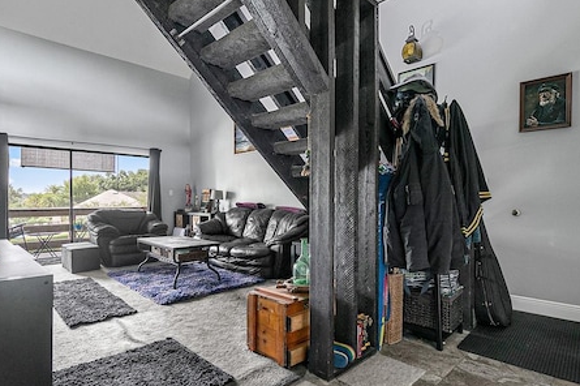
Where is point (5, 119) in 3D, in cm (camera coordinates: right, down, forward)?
(-506, -131, 587)

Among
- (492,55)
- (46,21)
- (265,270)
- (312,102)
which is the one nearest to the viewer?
(312,102)

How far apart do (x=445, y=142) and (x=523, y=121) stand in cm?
110

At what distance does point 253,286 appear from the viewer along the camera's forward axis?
4.16m

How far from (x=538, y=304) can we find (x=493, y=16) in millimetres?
2823

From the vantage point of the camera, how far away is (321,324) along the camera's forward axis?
2.08m

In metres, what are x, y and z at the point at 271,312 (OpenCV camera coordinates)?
(-0.13, 0.80, 2.26)

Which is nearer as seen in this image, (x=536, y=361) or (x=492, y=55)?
(x=536, y=361)

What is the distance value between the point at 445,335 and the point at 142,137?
7.12 metres

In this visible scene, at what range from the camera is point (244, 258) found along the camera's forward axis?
474 centimetres

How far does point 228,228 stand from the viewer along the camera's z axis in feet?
20.2

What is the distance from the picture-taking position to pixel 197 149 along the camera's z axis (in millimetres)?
8170

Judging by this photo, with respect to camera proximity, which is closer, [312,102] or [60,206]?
[312,102]

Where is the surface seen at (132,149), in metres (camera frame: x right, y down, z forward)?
(-3.56, -0.98, 7.48)

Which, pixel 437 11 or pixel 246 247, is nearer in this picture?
pixel 437 11

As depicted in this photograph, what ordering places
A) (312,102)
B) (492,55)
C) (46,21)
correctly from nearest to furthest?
(312,102) → (492,55) → (46,21)

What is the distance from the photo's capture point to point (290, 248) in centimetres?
470

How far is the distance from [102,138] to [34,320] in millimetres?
6827

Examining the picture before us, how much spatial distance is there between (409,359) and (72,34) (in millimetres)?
7630

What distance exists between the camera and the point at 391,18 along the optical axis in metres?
4.14

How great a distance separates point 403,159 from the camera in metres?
2.43

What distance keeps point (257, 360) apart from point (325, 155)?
4.72 feet

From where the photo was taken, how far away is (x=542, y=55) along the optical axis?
123 inches
